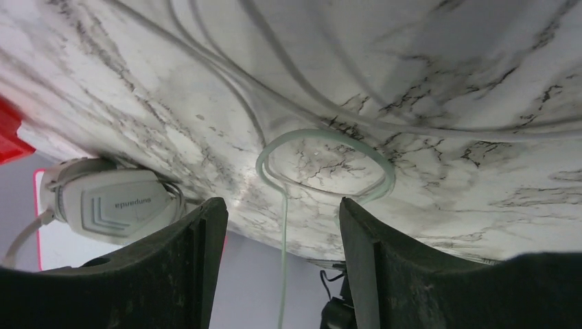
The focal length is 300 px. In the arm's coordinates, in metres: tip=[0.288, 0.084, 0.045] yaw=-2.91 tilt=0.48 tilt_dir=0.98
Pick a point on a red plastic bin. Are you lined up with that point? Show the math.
Red plastic bin: at (15, 149)
Spot straight below the gripper: (304, 146)
Gap right in the picture ≈ -0.329 m
Gap up in the picture ≈ -0.155 m
Picture right, in the arm's axes = (cos(yaw), sin(yaw)) = (cos(-2.91), sin(-2.91)) = (-0.973, -0.230)
Picture up, in the arm's axes = (-sin(yaw), cos(yaw)) = (0.230, -0.973)
Move = gap right · picture right + gap up · picture up = -0.329 · (-0.973, -0.230) + (-0.155) · (0.230, -0.973) = (0.284, 0.226) m
New position = tip + move = (0.288, 0.084) + (0.284, 0.226) = (0.572, 0.310) m
Distance to move = √(0.284² + 0.226²) = 0.363 m
Lined up (within 0.02 m)? 0.363 ≥ 0.02, so no
